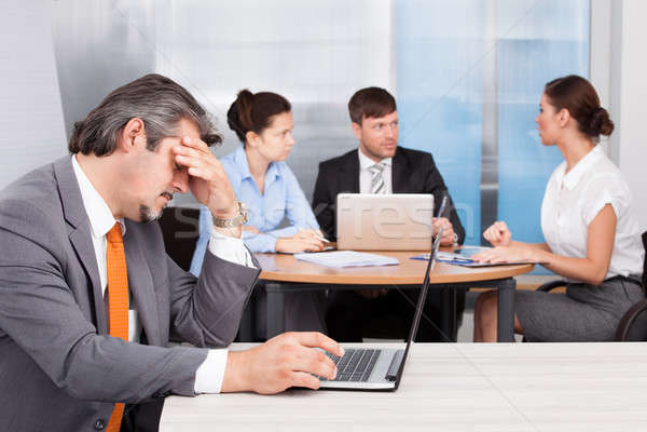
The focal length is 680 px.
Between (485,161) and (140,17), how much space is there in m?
2.81

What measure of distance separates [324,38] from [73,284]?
4216 millimetres

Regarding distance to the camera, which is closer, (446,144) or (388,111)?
(388,111)

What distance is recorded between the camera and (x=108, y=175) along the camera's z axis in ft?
4.35

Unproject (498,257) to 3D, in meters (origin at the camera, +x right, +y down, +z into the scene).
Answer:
(0.63, 0.15, 2.46)

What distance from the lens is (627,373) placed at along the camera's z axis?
1.19 m

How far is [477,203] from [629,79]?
4.42 feet

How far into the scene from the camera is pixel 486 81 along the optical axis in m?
5.11

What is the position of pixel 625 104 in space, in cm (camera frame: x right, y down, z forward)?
(203, -75, 458)

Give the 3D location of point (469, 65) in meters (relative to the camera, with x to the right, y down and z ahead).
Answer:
(1.09, -1.12, 5.08)

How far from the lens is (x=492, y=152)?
5.13m

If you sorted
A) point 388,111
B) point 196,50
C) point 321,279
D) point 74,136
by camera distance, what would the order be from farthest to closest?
point 196,50, point 388,111, point 321,279, point 74,136

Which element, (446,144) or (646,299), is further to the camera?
(446,144)

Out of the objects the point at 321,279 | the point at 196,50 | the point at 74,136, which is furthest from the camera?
the point at 196,50

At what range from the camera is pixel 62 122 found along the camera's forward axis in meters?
2.95

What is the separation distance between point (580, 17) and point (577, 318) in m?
3.24

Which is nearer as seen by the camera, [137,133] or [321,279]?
[137,133]

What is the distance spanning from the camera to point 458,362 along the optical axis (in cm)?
125

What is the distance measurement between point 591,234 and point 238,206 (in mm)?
1494

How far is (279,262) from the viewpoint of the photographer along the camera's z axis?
2506 millimetres

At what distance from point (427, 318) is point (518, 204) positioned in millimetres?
2309

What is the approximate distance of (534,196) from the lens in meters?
5.12

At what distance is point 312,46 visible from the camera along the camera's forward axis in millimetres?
5125
